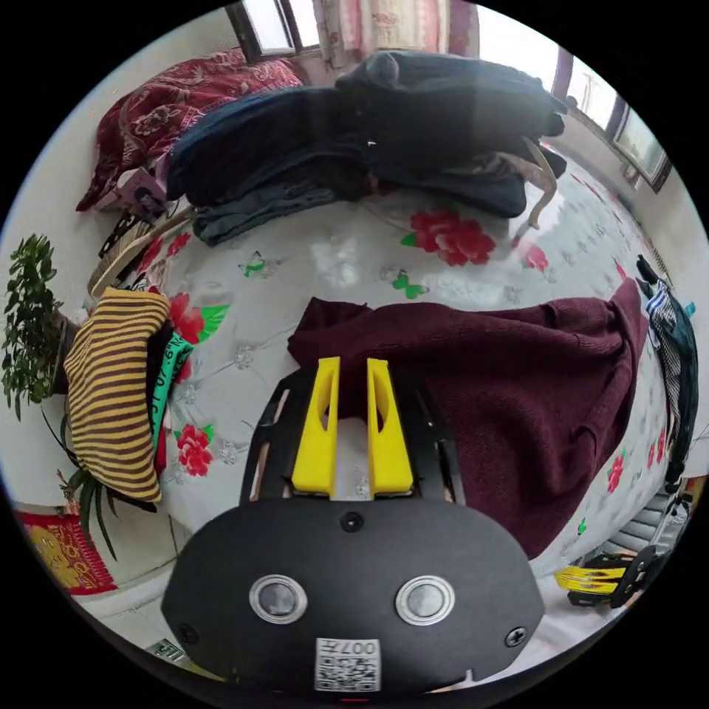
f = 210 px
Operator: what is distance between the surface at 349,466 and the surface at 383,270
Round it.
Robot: approx. 0.27 metres
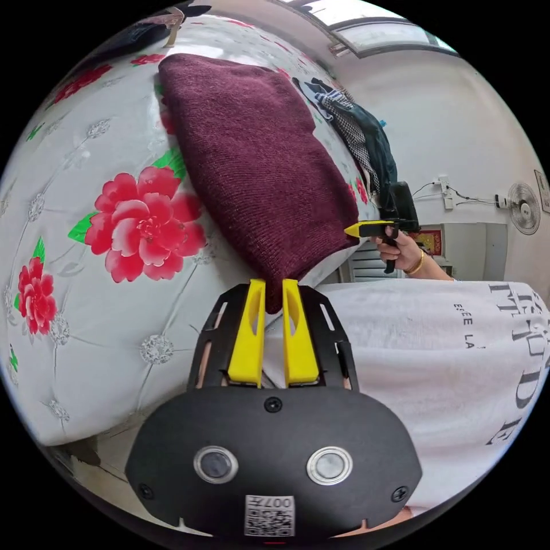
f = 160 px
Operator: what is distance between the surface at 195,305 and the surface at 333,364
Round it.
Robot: approx. 0.15 metres
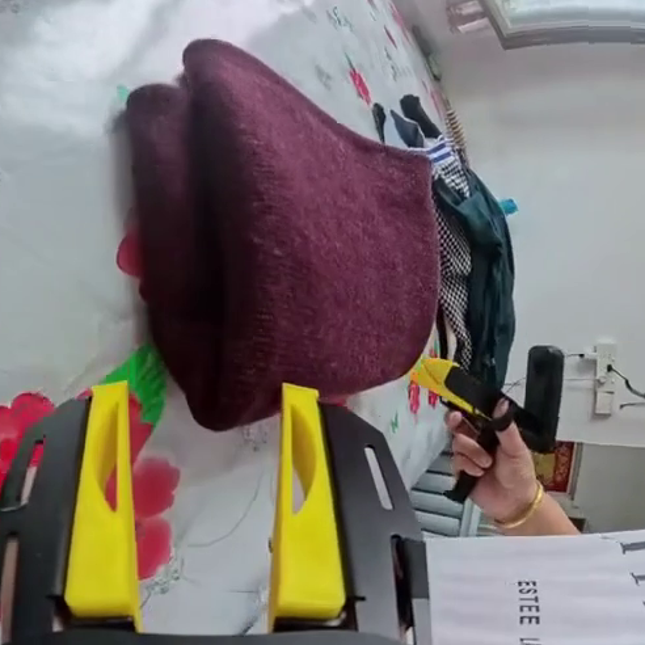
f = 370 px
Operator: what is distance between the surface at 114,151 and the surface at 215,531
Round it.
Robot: approx. 0.25 metres
